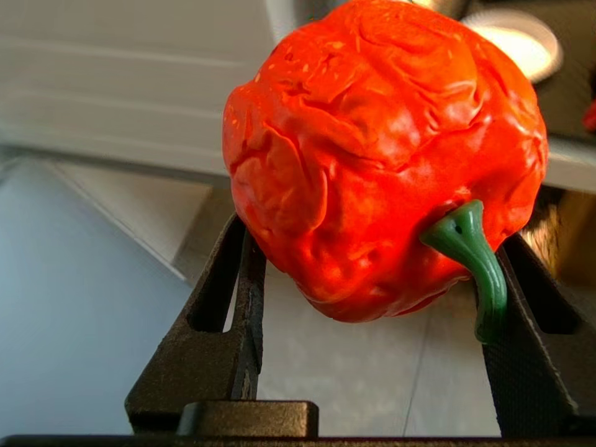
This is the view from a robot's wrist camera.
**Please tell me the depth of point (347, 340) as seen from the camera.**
Depth: 111.7 cm.

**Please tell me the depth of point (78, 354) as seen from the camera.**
Depth: 84.2 cm.

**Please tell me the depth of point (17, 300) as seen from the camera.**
Depth: 69.9 cm.

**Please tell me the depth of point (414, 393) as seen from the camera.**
Depth: 103.8 cm.

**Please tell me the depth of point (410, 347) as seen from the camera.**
Depth: 108.2 cm.

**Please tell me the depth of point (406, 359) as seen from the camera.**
Depth: 107.1 cm.

